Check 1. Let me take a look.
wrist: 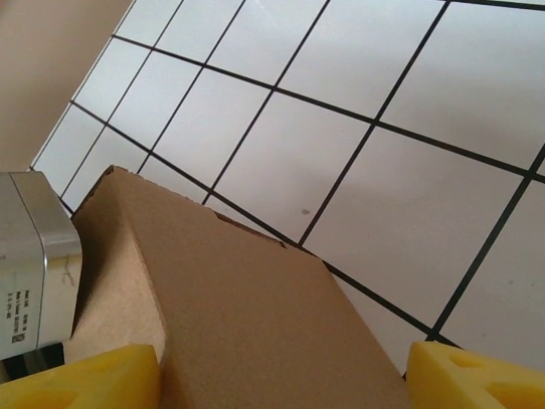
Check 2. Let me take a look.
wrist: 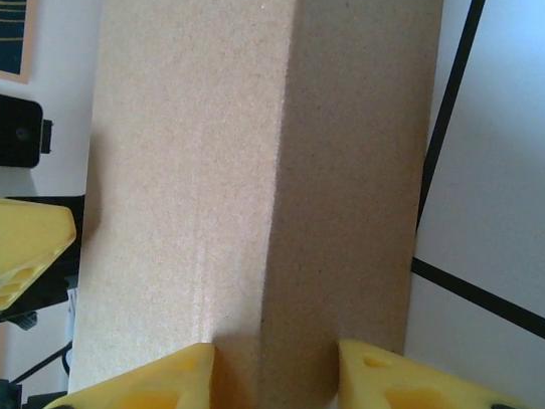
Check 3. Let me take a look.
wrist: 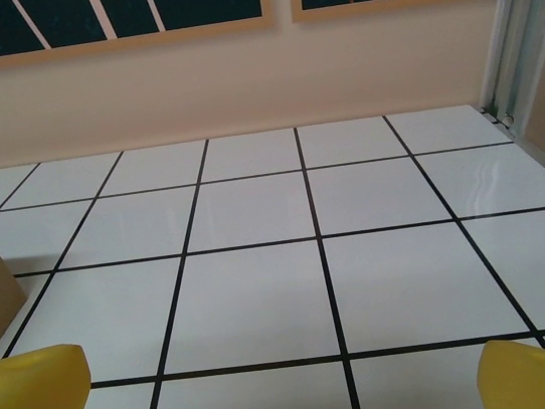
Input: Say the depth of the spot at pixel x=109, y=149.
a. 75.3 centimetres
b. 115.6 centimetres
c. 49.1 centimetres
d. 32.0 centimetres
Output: c
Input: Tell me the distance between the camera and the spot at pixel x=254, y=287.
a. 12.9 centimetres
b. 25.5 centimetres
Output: b
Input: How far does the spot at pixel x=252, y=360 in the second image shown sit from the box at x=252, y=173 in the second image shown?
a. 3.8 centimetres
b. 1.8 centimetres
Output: a
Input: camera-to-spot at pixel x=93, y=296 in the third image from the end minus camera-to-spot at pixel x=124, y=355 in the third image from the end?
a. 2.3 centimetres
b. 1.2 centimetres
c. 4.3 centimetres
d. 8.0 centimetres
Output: c
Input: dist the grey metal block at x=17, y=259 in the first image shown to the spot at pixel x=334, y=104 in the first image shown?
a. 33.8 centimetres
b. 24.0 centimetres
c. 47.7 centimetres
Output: b
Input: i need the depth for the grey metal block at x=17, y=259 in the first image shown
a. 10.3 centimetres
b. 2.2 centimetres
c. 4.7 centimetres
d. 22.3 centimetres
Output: a
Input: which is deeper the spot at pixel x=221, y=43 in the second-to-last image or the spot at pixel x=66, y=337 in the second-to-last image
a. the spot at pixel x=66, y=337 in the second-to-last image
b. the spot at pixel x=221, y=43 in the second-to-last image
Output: a
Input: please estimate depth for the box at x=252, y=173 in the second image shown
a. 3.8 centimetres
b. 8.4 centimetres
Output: b
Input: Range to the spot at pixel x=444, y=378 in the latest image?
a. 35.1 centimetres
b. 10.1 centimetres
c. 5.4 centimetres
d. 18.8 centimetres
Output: d
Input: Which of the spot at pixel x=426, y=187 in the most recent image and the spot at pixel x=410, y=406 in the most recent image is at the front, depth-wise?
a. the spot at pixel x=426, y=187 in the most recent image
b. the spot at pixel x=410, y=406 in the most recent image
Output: b
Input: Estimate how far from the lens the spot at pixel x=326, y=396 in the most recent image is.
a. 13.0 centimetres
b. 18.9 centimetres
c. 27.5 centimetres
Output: b
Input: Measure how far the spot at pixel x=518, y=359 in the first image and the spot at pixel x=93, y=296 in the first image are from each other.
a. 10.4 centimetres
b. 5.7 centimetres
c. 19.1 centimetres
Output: c
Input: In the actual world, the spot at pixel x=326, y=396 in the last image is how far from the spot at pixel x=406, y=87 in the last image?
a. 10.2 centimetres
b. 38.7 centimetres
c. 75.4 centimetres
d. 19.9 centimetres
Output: b
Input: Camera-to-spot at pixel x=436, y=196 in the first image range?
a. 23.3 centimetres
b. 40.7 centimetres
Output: a
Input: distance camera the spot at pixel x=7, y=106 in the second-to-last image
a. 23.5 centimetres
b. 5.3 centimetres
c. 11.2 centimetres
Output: a
